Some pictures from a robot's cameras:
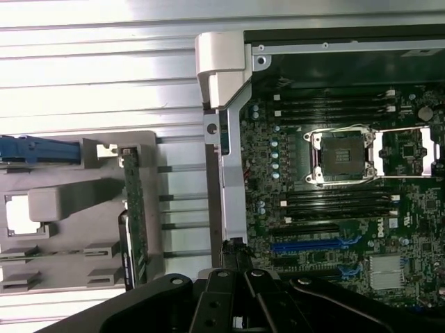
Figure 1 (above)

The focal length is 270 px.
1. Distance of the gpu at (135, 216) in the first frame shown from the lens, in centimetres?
31.3 cm
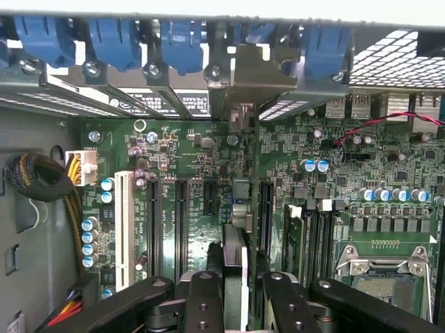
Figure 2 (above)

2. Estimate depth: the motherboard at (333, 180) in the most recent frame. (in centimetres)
20.5 cm
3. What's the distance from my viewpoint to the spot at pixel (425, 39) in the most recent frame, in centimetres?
7.2 cm
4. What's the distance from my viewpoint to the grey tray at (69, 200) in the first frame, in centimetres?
24.9 cm
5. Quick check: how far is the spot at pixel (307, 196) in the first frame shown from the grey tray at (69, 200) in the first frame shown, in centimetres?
27.6 cm
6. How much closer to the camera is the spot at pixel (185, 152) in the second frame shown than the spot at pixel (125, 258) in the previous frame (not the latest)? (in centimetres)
9.8 cm
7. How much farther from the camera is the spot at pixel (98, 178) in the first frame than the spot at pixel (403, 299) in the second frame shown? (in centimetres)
15.6 cm
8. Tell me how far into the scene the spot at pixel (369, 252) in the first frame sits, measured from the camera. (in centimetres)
36.8 cm
